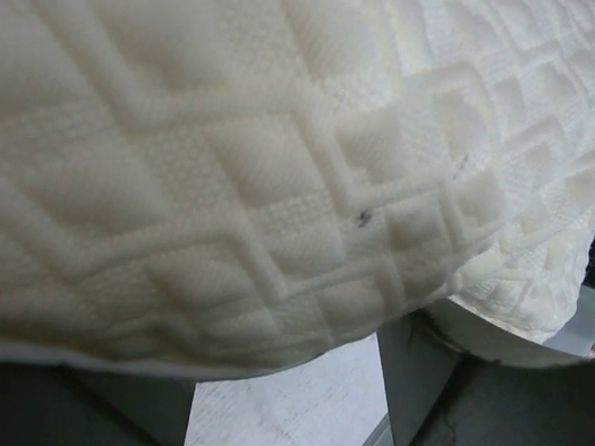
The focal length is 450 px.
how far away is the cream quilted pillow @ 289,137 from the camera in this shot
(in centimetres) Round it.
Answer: About 6cm from the camera.
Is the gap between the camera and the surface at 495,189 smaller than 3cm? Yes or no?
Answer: no
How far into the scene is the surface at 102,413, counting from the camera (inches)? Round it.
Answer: I'd estimate 3in.
